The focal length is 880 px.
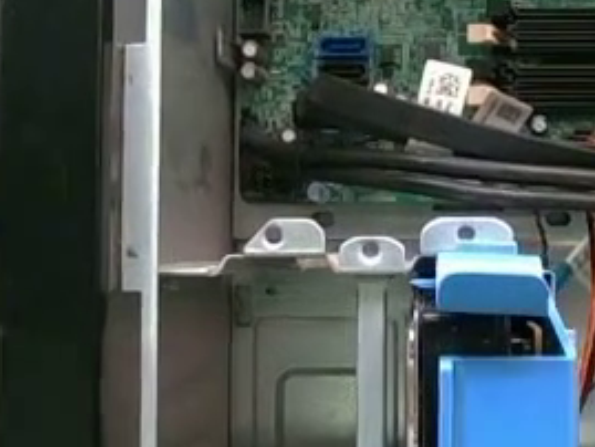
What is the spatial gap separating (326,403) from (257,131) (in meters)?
0.099

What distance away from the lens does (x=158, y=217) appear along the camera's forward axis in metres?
0.161

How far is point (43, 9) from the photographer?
15.8cm

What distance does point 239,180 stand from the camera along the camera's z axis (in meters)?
0.308

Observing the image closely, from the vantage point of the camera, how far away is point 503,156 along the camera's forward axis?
229mm

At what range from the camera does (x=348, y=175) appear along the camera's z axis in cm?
24.5

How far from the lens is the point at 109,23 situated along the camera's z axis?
160 millimetres

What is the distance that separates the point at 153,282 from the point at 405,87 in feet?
0.534

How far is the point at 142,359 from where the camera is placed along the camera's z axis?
160 millimetres

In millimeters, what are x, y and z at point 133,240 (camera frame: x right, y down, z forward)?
(-28, 3, 161)

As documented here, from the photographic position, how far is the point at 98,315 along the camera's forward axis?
0.156 metres

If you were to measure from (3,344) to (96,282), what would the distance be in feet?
0.061

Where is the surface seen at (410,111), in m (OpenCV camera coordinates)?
(0.030, -0.030, 0.232)

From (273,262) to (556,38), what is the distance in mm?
165

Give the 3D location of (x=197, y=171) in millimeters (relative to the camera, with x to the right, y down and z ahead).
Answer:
(-29, -16, 271)

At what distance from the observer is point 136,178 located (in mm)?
161
